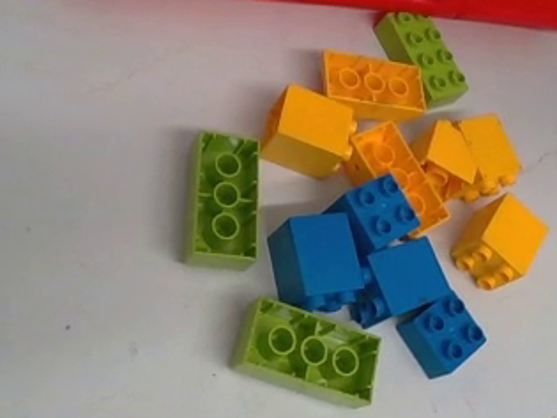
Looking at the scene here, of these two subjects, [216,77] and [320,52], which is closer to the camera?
[216,77]

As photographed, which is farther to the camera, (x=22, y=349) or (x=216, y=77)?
(x=216, y=77)

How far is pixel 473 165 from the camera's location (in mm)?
388

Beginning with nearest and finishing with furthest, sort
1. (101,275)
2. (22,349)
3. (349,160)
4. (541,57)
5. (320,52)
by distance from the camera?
(22,349) < (101,275) < (349,160) < (320,52) < (541,57)

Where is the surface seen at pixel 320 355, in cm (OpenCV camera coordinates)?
(2.0, 6.6, 32.5)

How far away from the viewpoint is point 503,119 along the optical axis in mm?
452

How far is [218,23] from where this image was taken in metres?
0.396

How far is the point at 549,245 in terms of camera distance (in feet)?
1.402

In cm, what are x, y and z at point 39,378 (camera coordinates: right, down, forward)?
(-9.9, 6.9, 30.1)

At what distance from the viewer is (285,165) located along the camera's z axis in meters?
0.377

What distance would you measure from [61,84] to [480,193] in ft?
0.781

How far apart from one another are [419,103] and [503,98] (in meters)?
0.089

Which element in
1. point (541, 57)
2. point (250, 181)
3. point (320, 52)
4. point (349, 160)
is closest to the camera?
point (250, 181)

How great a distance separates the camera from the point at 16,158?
1.078 feet

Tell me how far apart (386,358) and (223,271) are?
95 millimetres

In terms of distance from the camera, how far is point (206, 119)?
0.372 meters

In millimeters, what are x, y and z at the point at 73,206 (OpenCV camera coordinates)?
(-95, -2, 330)

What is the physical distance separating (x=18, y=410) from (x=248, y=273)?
0.116 meters

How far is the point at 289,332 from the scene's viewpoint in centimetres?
32.2

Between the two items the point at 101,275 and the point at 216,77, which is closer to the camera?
the point at 101,275

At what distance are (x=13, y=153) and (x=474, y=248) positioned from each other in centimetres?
24.1

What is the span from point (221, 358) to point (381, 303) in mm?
79

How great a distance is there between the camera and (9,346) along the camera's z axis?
0.987 ft
